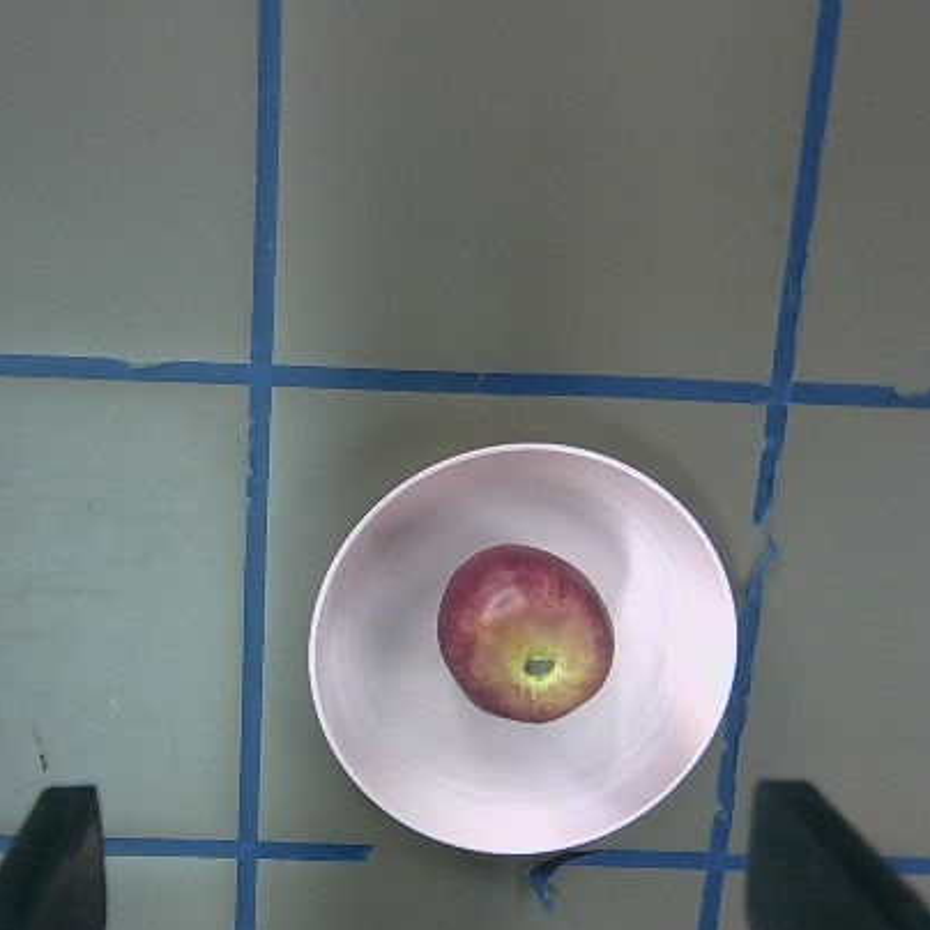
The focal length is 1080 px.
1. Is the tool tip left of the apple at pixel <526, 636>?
yes
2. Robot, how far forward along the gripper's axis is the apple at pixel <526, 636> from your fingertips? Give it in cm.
27.4
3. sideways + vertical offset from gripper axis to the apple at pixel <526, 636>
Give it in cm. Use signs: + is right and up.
(5.5, -5.4)
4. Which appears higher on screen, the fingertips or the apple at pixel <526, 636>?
the apple at pixel <526, 636>
